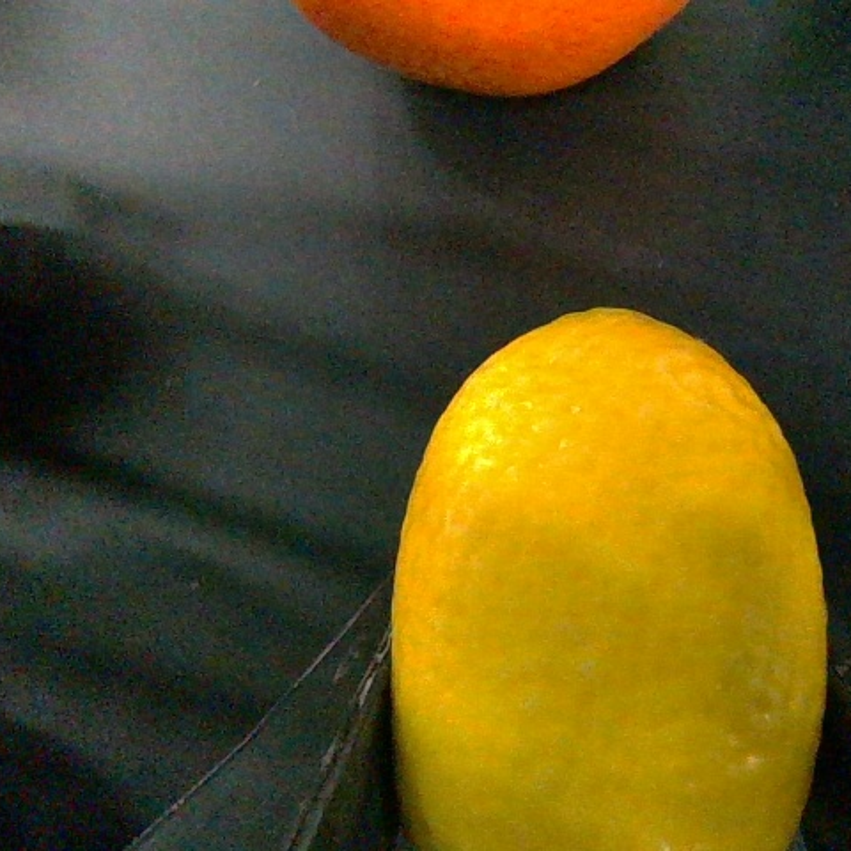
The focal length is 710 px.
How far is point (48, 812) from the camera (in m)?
0.134
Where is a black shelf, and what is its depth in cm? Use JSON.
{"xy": [172, 266], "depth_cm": 16.5}
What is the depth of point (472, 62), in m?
0.126
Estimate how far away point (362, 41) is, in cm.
12.5
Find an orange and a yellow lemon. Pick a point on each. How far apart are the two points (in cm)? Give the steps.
Orange: pixel (491, 32), depth ≈ 11.5 cm
Yellow lemon: pixel (612, 587), depth ≈ 6.6 cm
Gap across the image ≈ 8.2 cm
Depth gap = 11.5 - 6.6 = 4.9 cm
Total distance = sqrt(gap across the image^2 + depth gap^2) = sqrt(8.2^2 + 4.9^2) = 9.6 cm
